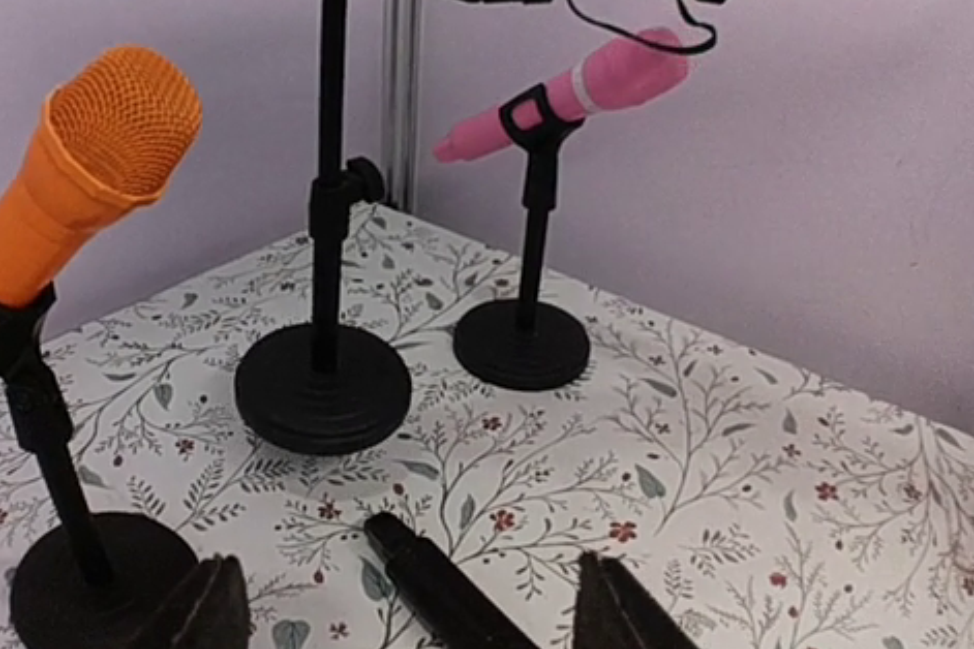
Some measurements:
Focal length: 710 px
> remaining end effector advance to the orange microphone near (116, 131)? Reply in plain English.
Measured along the approach axis, the fingertips are short of the orange microphone near (116, 131) by 12.9 cm.
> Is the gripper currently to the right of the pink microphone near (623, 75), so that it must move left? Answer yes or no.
No
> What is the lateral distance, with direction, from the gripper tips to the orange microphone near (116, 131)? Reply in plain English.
The lateral move that lines the hand up with the orange microphone near (116, 131) is 8.8 cm to the left.
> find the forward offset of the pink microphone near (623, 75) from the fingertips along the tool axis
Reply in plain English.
The approach depth from the fingertips to the pink microphone near (623, 75) is about 34.6 cm.
